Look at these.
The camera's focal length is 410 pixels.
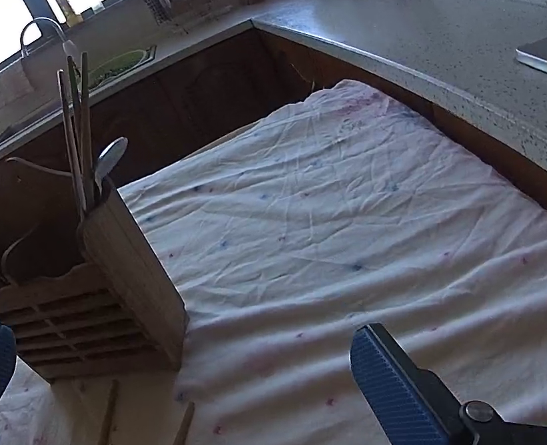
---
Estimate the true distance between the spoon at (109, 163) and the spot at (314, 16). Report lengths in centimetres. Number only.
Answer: 78.3
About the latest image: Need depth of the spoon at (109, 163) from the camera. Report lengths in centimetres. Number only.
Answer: 26.0
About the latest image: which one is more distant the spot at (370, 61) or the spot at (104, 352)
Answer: spot at (370, 61)
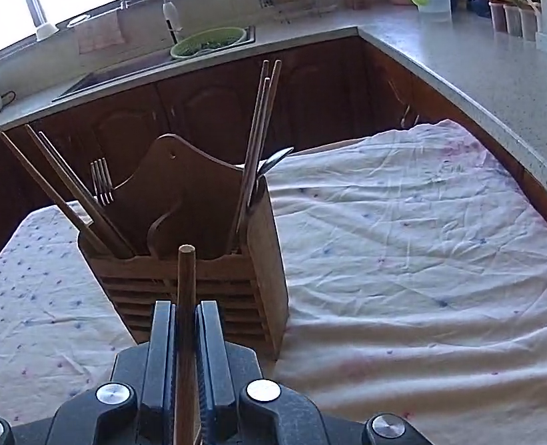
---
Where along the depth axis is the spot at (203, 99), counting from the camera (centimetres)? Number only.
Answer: 133.5
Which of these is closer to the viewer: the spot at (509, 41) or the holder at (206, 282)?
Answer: holder at (206, 282)
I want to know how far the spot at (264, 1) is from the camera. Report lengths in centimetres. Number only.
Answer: 146.9
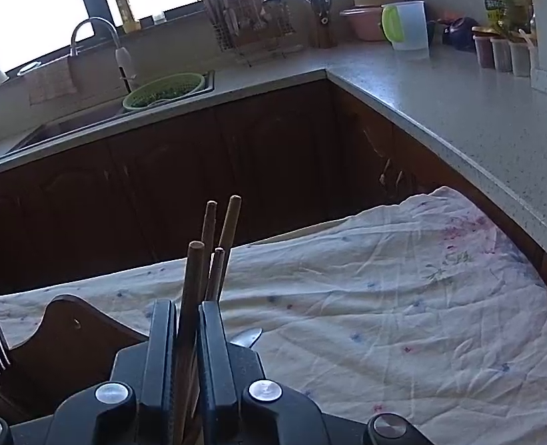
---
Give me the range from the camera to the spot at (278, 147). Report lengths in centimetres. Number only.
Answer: 125.9
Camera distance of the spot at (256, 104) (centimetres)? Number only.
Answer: 118.6
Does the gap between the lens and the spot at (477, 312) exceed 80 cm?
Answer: No.
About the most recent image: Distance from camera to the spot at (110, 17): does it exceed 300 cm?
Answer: No.
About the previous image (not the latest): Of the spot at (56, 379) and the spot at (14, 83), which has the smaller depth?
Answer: spot at (56, 379)
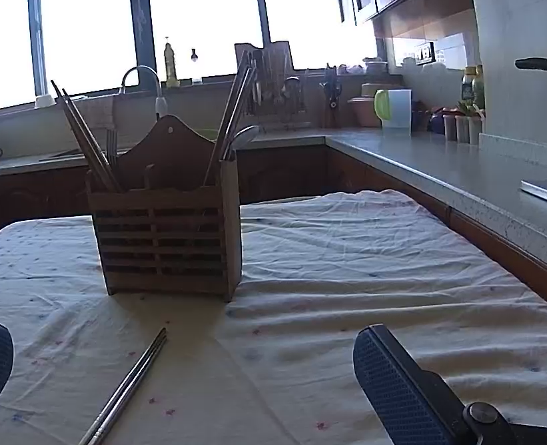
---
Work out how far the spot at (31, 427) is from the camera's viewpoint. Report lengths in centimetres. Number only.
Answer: 21.1
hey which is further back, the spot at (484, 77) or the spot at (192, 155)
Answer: spot at (484, 77)
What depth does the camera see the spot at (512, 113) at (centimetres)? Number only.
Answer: 82.0
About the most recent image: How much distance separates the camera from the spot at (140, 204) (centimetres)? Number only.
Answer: 38.6
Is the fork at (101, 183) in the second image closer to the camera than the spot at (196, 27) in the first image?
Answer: Yes.
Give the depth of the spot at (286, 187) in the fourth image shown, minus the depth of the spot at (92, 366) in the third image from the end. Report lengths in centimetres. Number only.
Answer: 117.0
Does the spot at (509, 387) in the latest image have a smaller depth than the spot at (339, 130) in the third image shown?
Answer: Yes.
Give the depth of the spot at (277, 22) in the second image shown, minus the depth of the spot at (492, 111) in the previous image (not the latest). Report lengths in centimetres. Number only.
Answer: 92.8
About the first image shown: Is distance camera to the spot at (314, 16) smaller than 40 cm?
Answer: No.
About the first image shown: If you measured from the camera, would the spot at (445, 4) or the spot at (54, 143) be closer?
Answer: spot at (445, 4)
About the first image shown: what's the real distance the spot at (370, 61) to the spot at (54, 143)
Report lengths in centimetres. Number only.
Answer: 112.2
